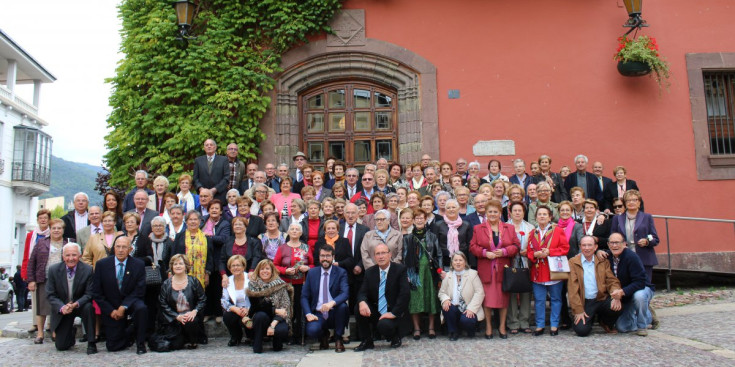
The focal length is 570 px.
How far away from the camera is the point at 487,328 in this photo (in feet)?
21.2

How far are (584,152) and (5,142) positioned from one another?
27.7 m

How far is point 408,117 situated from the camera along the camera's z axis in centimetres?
1055

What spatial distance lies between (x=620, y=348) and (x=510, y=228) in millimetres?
1703

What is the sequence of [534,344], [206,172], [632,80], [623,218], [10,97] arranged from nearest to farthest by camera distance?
[534,344]
[623,218]
[206,172]
[632,80]
[10,97]

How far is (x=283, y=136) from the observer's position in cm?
1050

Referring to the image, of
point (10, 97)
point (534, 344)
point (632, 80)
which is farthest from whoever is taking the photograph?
point (10, 97)

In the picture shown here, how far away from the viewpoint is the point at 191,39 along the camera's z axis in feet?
33.6

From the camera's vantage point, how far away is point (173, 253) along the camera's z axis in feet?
22.5

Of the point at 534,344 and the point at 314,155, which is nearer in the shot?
the point at 534,344

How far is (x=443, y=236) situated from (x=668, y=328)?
271cm

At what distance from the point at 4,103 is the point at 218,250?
2528 centimetres

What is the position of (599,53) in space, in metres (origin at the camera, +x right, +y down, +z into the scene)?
(4.25, -2.38, 10.51)

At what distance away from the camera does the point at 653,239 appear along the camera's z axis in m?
6.89

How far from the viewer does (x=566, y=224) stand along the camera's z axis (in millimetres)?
6902

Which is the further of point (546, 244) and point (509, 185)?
point (509, 185)

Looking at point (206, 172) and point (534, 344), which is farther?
point (206, 172)

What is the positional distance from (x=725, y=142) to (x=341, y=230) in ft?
26.1

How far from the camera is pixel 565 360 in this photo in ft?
16.7

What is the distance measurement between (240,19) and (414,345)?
6.94 meters

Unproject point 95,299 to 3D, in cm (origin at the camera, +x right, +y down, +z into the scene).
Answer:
(-307, 131, 648)

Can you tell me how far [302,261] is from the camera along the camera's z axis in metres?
6.71

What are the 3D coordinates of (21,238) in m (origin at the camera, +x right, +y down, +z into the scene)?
(-17.30, 2.75, 28.70)
